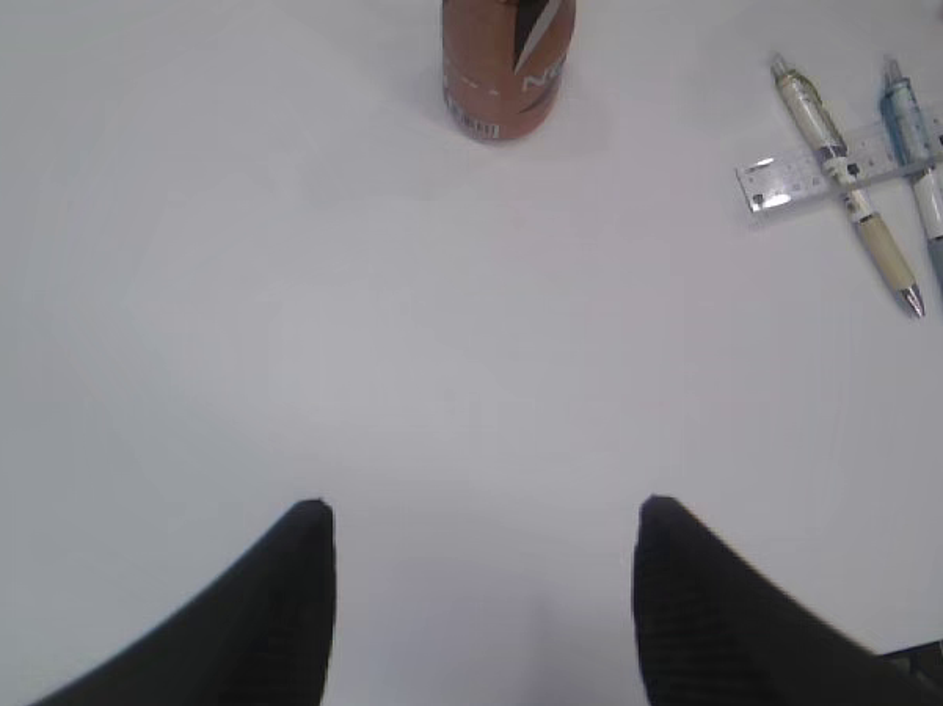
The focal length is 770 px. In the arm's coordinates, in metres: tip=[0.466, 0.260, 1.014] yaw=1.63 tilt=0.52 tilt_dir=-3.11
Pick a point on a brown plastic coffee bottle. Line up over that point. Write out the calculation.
Brown plastic coffee bottle: at (506, 46)
Spot straight below the gripper: (466, 495)
Offset right in the image: about 0.013 m
Offset up in the image: about 0.177 m
Image right, in the arm's axes = (cos(yaw), sin(yaw)) = (cos(1.63), sin(1.63)) = (-0.059, 0.998)
Image up, in the arm's axes = (-sin(yaw), cos(yaw)) = (-0.998, -0.059)
Move = offset right * image right + offset up * image up = 0.013 * (-0.059, 0.998) + 0.177 * (-0.998, -0.059) = (-0.177, 0.003) m
New position = tip + move = (0.466, 0.260) + (-0.177, 0.003) = (0.289, 0.263) m
Distance to move = sqrt((-0.177)^2 + 0.003^2) = 0.177 m
Lined up before the move (within 0.02 m)? 0.177 >= 0.02, so no
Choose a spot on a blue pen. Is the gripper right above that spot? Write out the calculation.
Blue pen: at (899, 109)
Spot straight below the gripper: (466, 495)
Offset right in the image: about 0.215 m
Offset up in the image: about 0.193 m
Image right, in the arm's axes = (cos(yaw), sin(yaw)) = (cos(1.63), sin(1.63)) = (-0.059, 0.998)
Image up, in the arm's axes = (-sin(yaw), cos(yaw)) = (-0.998, -0.059)
Move = offset right * image right + offset up * image up = 0.215 * (-0.059, 0.998) + 0.193 * (-0.998, -0.059) = (-0.205, 0.203) m
New position = tip + move = (0.466, 0.260) + (-0.205, 0.203) = (0.261, 0.463) m
Distance to move = sqrt((-0.205)^2 + 0.203^2) = 0.289 m
Lined up (within 0.02 m)? 0.289 >= 0.02, so no
